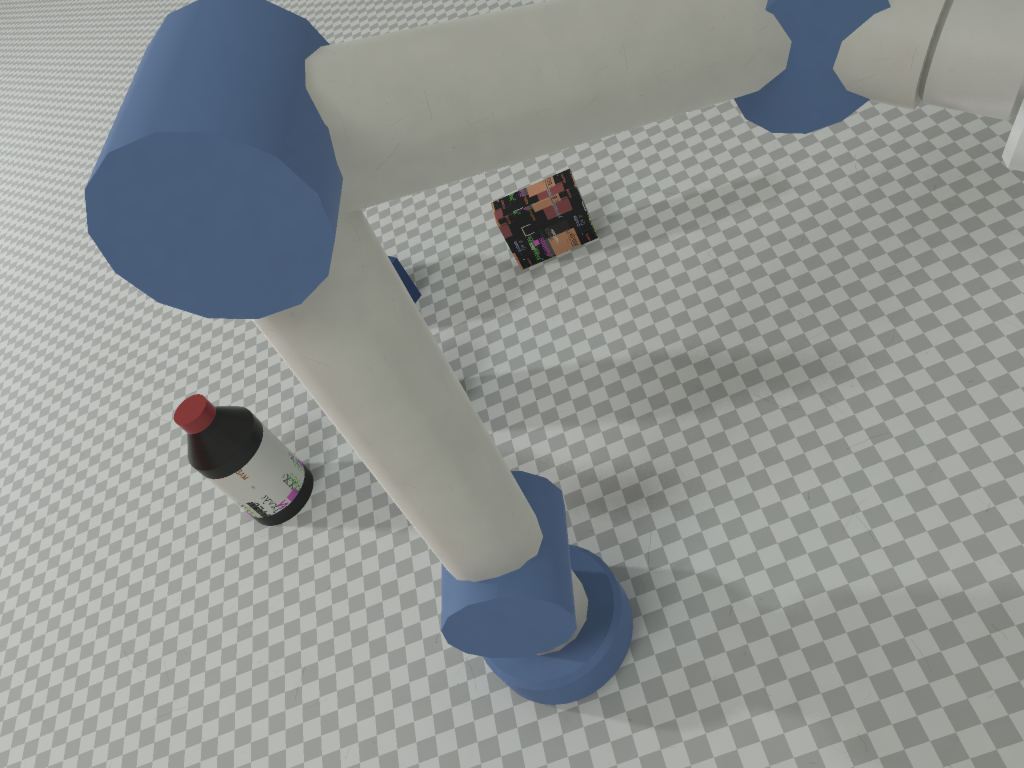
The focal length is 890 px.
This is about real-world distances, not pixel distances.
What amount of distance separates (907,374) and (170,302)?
0.517m

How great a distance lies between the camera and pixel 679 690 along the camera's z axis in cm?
56.3

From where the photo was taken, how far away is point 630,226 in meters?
0.845

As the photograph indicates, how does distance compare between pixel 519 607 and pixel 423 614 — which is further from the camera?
pixel 423 614

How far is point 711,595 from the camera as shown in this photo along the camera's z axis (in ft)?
1.944

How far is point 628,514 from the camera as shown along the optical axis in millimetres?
654

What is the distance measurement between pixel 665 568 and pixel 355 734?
0.811 ft

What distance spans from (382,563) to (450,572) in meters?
0.216

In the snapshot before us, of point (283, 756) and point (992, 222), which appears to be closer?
point (283, 756)

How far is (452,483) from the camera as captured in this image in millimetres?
431

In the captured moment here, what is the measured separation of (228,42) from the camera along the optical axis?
0.972ft

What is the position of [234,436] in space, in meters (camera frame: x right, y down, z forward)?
(-0.223, 0.042, 0.718)

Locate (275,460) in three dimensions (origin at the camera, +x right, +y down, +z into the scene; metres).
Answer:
(-0.198, 0.064, 0.750)

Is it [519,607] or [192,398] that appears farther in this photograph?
[192,398]

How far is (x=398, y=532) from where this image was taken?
0.726 meters

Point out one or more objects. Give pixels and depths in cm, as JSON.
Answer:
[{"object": "box", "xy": [544, 219], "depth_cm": 82.5}]

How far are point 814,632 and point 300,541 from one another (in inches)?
16.61

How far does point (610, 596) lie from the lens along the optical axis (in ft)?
1.906
